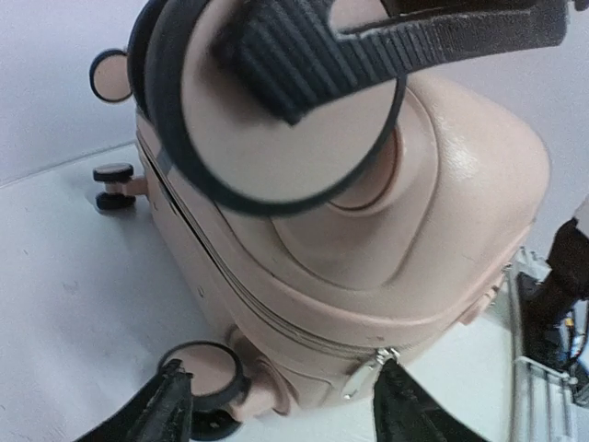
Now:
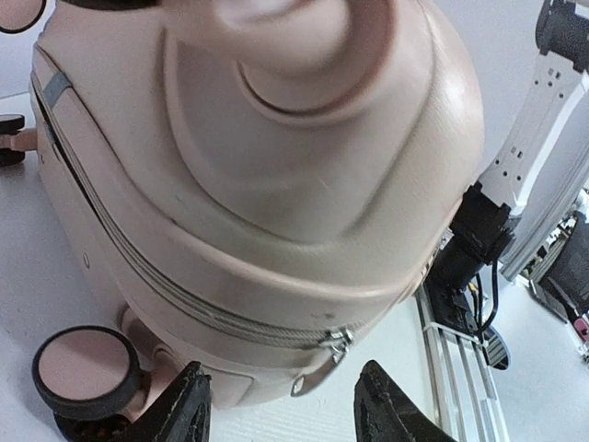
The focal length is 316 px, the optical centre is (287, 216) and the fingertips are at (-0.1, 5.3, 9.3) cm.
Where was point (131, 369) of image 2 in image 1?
[236, 375]
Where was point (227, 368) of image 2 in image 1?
[310, 374]
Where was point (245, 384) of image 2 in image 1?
[324, 387]
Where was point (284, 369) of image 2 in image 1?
[349, 375]
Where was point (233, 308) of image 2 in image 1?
[313, 331]
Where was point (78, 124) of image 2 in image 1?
[192, 194]
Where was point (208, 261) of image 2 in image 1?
[295, 300]
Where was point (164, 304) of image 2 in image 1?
[265, 326]
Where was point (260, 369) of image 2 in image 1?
[333, 375]
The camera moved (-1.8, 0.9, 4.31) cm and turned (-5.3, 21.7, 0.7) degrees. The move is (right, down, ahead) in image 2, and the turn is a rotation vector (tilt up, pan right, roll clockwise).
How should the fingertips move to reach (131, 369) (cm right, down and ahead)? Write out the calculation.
Same point in image 1: (236, 375)
Lens distortion: too large to triangulate
Depth: about 10.9 cm
Right of the camera: about -6.5 cm
Down from the camera: about 6.4 cm
Offset = (right, down, depth) - fingertips = (-6.5, 6.4, 10.9) - (-0.1, 5.3, 9.3) = (-6.4, 1.1, 1.6) cm
If I closed now, would that point be between the fingertips? no
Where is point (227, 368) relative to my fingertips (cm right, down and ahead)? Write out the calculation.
Same point in image 1: (310, 374)
Lens distortion: too large to triangulate
Depth: about 10.9 cm
Right of the camera: about -2.3 cm
Down from the camera: about 5.8 cm
Offset = (right, down, depth) - fingertips = (-2.3, 5.8, 10.9) - (-0.1, 5.3, 9.3) = (-2.2, 0.5, 1.6) cm
If I closed now, would that point be between the fingertips? maybe
